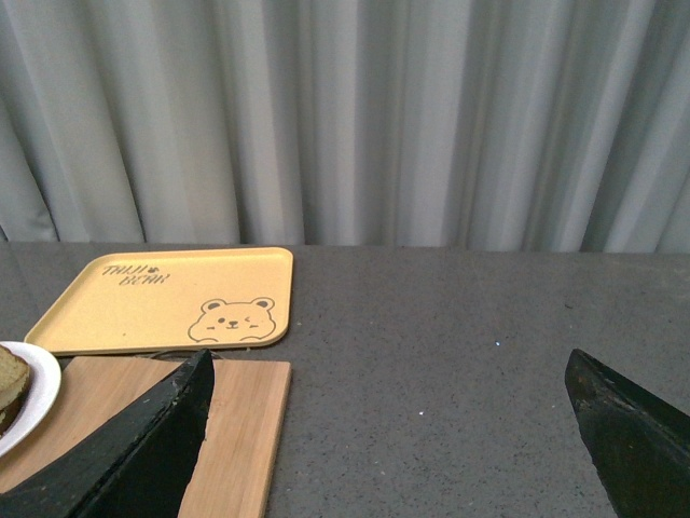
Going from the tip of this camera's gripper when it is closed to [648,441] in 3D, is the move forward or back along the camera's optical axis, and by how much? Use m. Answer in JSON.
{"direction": "back", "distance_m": 0.025}

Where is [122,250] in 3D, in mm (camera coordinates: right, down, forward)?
(-373, -22, 715)

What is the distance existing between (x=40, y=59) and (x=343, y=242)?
503 millimetres

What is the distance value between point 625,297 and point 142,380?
624 millimetres

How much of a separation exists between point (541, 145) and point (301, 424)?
20.85 inches

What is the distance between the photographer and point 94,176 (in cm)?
66.7

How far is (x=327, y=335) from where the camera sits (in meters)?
0.52

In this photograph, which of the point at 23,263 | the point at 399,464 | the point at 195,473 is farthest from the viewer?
the point at 23,263

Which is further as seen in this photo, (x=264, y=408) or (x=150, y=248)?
(x=150, y=248)

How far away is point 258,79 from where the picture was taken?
0.61 m

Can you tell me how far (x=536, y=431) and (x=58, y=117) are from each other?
724mm

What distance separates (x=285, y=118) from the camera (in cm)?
64.6

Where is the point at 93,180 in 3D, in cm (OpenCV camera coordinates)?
(-39.7, -13.1, 67.1)

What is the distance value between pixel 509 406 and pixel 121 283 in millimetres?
544

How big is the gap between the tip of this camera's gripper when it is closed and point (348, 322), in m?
0.45

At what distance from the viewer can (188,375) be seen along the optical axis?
0.285ft

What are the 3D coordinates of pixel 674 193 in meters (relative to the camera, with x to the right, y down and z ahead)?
(0.507, -0.109, 0.656)

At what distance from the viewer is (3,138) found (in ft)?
2.12

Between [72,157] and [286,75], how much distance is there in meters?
0.34

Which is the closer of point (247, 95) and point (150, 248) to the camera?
point (247, 95)

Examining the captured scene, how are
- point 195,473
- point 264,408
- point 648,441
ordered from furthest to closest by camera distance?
point 264,408
point 195,473
point 648,441

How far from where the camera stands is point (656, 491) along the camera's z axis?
0.246 ft

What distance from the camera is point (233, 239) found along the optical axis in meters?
0.75

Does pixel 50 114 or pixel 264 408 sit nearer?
pixel 264 408

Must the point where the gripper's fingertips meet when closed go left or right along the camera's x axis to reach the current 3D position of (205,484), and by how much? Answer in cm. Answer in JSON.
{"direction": "left", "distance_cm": 11.8}

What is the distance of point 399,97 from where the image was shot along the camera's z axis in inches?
25.64

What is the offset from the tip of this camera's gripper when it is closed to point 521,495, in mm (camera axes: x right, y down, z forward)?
(136, 167, 247)
